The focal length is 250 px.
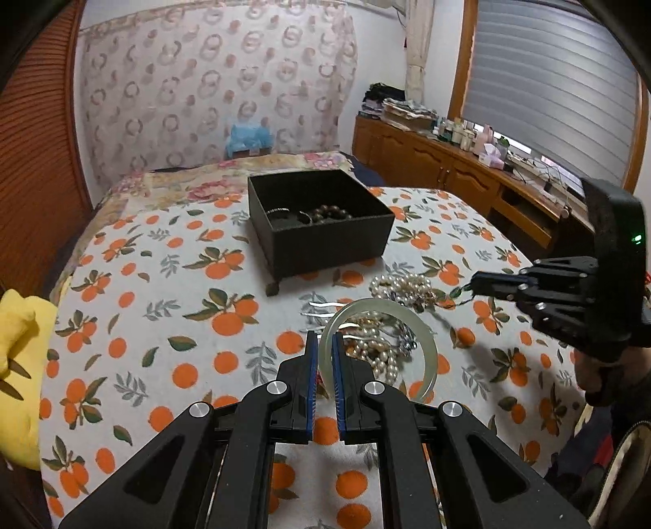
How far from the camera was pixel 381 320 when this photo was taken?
0.715 ft

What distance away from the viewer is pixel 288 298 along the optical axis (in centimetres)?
22.5

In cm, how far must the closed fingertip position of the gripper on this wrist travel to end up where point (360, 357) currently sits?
6.9

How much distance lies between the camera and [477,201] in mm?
1194

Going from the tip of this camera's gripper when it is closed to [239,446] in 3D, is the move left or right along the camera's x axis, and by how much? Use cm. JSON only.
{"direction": "left", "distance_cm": 2.3}

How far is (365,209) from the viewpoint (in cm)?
28.8

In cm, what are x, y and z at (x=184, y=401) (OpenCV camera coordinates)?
(-10.0, 8.9, 14.3)

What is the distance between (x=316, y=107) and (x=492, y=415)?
2.277 metres

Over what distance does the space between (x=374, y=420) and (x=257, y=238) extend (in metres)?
0.252

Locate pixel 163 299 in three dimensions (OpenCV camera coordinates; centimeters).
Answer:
(-15.4, 2.2, 20.3)

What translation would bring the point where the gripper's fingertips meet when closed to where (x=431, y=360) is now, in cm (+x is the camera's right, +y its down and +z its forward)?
(6.3, 1.4, 0.1)

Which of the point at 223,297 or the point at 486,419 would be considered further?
the point at 223,297

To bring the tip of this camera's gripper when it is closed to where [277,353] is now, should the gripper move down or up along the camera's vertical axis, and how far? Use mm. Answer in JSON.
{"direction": "down", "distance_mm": 24}

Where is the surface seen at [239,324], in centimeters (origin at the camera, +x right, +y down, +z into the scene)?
(-7.1, 4.0, 19.8)

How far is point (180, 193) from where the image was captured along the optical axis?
986 mm

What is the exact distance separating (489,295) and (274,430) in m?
0.188

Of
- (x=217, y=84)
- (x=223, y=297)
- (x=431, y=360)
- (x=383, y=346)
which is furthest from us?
(x=217, y=84)

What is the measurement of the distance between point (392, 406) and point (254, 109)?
2195 mm

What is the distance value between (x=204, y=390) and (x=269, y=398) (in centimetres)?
11.2

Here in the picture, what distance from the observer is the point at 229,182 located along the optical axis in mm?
1087

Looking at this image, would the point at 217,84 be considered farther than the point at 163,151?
No

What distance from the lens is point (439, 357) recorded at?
195 mm

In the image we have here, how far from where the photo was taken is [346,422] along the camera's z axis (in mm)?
67

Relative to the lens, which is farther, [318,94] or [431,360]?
[318,94]

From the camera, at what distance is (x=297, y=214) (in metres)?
0.327

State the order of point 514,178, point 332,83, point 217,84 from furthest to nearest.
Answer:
point 332,83 > point 217,84 > point 514,178

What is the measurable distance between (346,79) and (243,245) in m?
2.216
